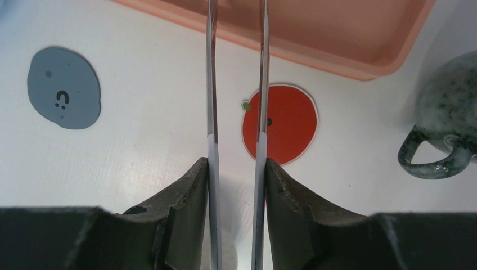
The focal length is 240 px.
* **the speckled green mug side-to-side offset from the jaws:** right: 16.4 centimeters
* **forward end effector travel left to the speckled green mug:** 5.9 centimeters
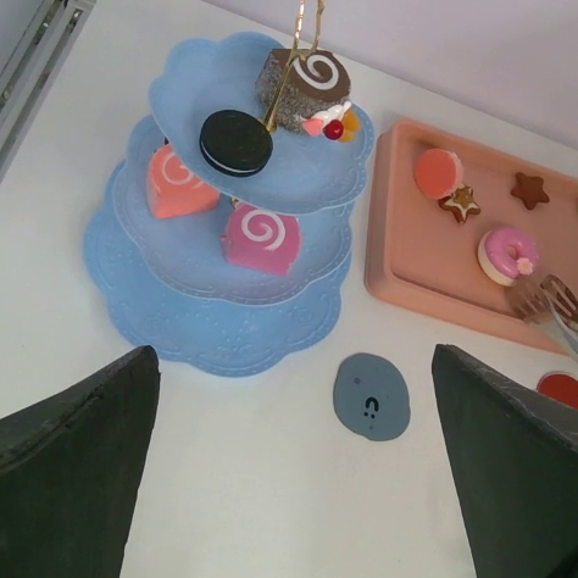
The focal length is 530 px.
* **the black cookie side-to-side offset from the jaws:** left: 3.9 centimeters
* **forward end effector travel left to the black cookie:** 20.2 centimeters
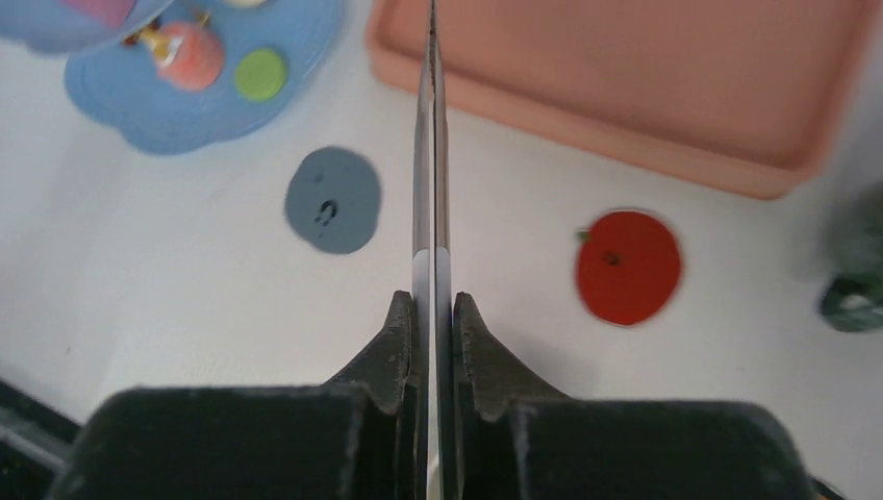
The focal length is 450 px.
* **the green round pastry @ x=261, y=73 side-to-side offset from the jaws:** left: 15.3 centimeters
* **forward end effector travel left to the green round pastry @ x=261, y=73:** 27.3 centimeters
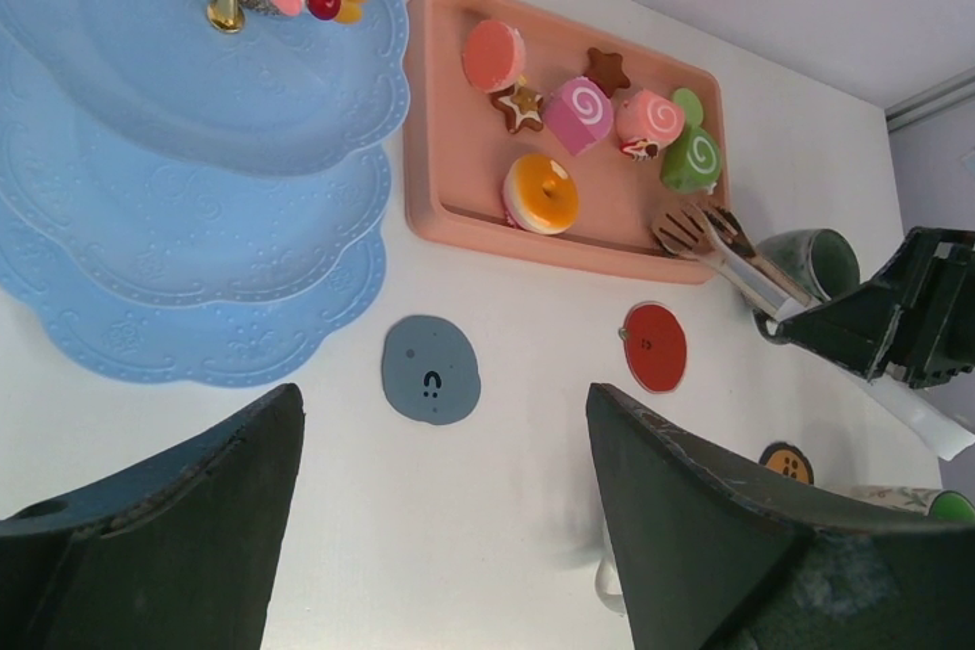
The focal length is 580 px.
* **the small blue-grey disc side-to-side offset from the jaws:** left: 1.5 centimeters
* **forward end effector travel left to the small blue-grey disc:** 18.5 centimeters
